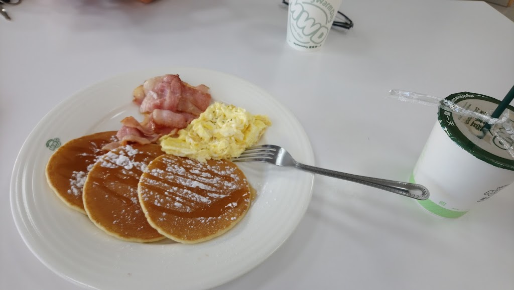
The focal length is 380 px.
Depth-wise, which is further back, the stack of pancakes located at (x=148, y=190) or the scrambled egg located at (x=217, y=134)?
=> scrambled egg
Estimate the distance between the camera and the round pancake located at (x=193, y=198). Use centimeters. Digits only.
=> 33.5
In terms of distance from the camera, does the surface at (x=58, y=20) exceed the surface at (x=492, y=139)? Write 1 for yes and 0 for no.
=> 1
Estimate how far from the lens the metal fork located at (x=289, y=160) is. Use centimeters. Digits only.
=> 36.3
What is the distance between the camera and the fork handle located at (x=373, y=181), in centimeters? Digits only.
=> 33.3
